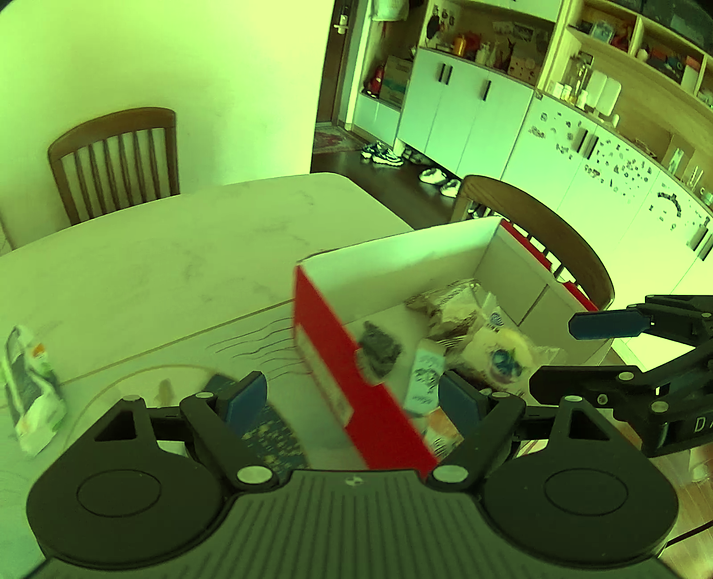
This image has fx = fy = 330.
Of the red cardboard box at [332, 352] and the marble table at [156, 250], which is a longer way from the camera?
the marble table
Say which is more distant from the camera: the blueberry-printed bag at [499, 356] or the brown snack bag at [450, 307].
the brown snack bag
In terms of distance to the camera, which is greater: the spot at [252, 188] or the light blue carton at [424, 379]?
the spot at [252, 188]
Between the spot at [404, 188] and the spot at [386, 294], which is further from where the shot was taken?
the spot at [404, 188]
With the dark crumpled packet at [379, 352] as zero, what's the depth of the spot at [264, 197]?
0.202 metres
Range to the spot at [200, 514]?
0.046 metres
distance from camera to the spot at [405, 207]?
2.063 metres
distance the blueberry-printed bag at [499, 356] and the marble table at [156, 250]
0.435 metres
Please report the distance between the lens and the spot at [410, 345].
0.362 metres
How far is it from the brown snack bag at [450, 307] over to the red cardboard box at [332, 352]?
0.152 metres
